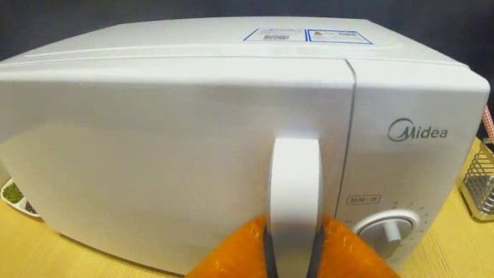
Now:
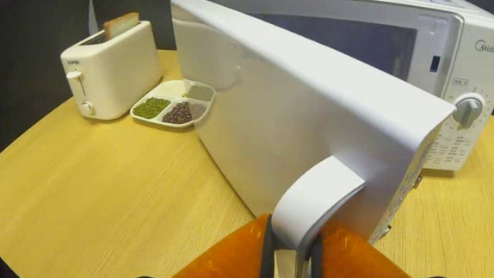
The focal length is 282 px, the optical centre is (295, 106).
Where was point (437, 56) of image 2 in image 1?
hidden
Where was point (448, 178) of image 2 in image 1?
out of view
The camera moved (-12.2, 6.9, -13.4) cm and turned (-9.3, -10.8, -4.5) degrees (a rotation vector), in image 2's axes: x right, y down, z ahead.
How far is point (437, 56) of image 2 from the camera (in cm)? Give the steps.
Same point in image 1: hidden, so can't triangulate
Estimated depth ≈ 28.7 cm
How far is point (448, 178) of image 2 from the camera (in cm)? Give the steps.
Same point in image 1: out of view, so can't triangulate
Estimated depth ≈ 35.4 cm
